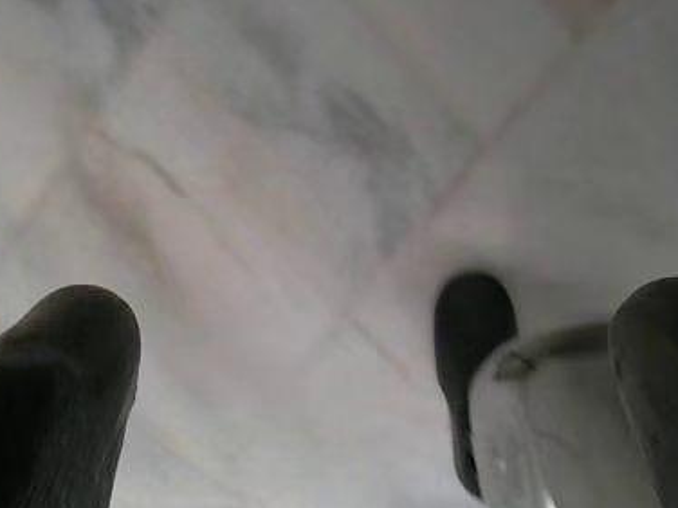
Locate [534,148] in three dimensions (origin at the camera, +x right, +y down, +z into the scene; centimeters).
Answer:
(15.6, -8.4, 58.8)

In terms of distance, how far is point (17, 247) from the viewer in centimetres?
62.0

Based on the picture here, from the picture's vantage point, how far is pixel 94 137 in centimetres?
61.0

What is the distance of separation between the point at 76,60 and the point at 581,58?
1.346 ft

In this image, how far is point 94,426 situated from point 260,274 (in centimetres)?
53.0

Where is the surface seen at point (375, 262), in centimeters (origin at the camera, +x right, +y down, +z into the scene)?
(3.0, 0.6, 60.1)

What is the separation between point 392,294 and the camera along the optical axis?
0.602m

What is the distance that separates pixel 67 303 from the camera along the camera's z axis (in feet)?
0.301

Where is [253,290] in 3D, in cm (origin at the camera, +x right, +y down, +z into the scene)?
(-7.1, 3.1, 60.9)

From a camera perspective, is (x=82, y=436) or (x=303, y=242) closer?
(x=82, y=436)

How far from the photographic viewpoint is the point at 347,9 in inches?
23.37

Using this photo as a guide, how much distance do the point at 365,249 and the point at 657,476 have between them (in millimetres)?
510

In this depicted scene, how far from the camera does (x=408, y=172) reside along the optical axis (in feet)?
1.952

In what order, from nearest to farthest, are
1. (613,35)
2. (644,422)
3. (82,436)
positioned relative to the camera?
(82,436) < (644,422) < (613,35)

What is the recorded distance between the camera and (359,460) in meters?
0.614

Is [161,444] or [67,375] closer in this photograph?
[67,375]

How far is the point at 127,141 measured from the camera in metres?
0.608

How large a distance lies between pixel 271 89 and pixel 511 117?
7.65 inches

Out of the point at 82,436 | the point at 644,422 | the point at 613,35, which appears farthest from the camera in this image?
the point at 613,35

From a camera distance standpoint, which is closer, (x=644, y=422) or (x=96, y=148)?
(x=644, y=422)

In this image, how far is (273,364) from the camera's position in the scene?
613mm

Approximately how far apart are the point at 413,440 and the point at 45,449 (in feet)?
1.859
